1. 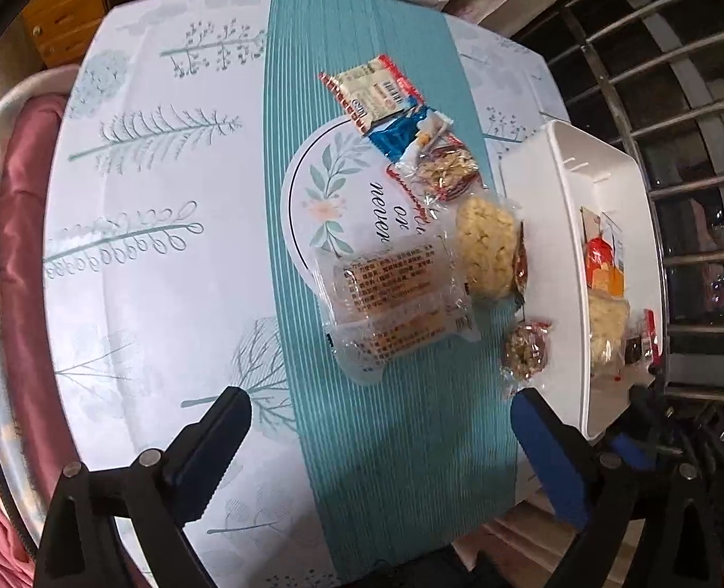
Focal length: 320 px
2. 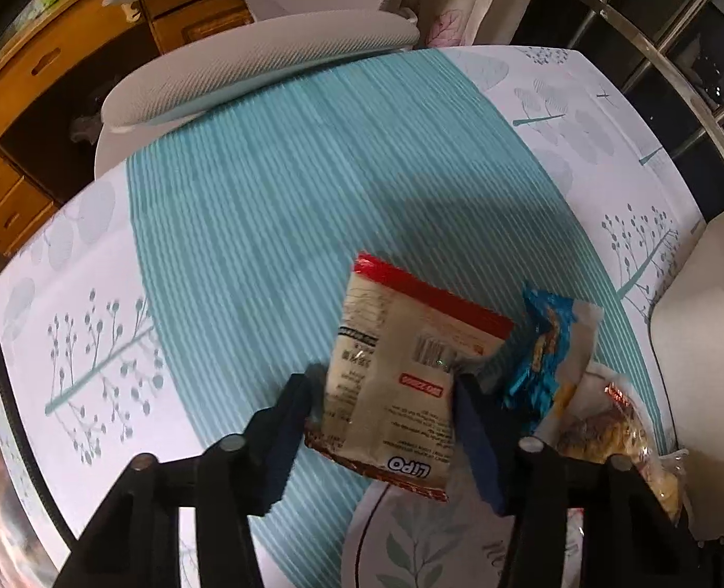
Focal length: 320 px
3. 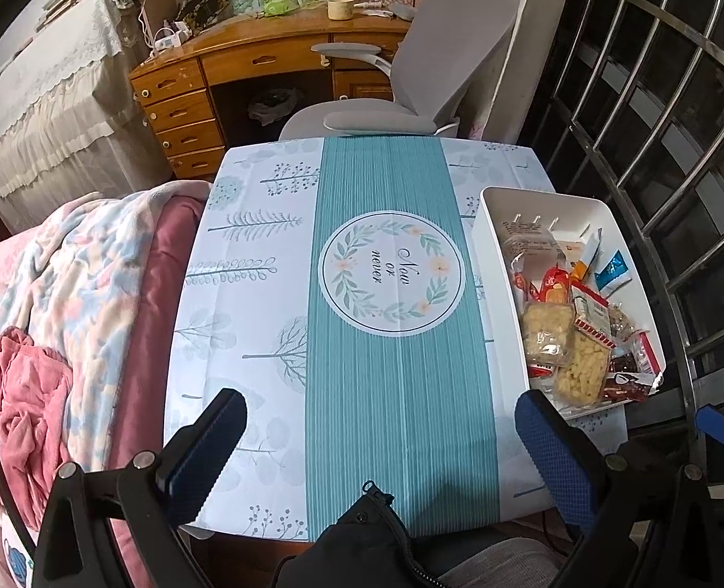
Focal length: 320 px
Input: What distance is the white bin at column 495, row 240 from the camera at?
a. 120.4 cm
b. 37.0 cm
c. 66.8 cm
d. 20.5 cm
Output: b.
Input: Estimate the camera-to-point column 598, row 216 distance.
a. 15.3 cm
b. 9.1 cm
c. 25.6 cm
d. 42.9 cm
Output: d.
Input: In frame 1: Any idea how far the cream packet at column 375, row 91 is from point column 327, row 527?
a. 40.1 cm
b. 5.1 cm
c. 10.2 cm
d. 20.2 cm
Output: a.
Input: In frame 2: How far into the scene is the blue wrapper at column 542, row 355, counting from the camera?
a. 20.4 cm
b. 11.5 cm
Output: b.
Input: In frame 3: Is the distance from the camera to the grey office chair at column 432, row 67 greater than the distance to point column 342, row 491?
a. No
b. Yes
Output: b.
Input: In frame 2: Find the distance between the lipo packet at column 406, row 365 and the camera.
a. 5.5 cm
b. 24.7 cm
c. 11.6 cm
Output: c.
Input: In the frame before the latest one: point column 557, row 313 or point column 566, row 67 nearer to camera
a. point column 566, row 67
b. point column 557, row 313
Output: b.
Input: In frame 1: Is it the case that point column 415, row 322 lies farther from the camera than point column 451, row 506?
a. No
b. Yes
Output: a.
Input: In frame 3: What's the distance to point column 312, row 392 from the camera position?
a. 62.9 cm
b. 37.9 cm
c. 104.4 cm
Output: b.
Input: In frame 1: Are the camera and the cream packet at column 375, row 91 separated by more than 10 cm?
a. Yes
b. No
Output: a.
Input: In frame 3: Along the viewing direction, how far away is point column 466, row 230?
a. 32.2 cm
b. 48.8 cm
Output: b.
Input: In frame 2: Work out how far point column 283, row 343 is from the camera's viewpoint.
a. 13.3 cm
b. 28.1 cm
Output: a.
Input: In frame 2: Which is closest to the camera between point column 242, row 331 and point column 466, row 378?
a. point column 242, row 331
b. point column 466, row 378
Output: b.
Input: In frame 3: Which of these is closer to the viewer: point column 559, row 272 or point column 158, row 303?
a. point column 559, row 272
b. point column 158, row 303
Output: a.
